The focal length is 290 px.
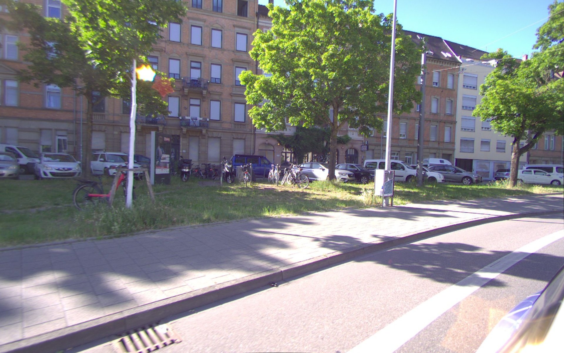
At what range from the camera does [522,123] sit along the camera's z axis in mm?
19354

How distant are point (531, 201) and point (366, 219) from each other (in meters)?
11.4

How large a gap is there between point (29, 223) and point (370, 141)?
32844mm

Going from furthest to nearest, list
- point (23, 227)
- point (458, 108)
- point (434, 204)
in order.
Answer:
point (458, 108)
point (434, 204)
point (23, 227)

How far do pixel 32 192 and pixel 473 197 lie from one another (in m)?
18.5

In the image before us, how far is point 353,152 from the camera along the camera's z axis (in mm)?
34033

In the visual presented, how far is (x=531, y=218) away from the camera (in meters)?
9.57

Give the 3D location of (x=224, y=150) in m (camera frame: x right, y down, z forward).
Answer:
(-5.45, -2.17, 29.51)

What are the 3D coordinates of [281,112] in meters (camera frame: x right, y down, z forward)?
(0.16, -2.72, 13.60)

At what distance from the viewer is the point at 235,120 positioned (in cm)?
2992

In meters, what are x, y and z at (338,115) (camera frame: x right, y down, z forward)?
(4.05, -3.72, 19.61)

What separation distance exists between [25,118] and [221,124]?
639 inches

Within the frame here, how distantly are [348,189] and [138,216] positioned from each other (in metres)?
10.9

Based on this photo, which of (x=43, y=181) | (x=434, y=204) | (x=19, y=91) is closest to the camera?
(x=434, y=204)

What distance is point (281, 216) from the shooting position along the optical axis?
7547 millimetres

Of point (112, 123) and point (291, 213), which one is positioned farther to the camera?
point (112, 123)

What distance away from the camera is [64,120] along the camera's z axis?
25307 millimetres

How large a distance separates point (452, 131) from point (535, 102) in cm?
2168

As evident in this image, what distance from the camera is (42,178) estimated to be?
13.6 metres

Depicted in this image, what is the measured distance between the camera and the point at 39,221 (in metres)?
5.99

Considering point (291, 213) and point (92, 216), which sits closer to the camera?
point (92, 216)

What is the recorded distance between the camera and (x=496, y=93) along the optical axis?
18.2 meters

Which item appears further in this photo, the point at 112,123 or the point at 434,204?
the point at 112,123
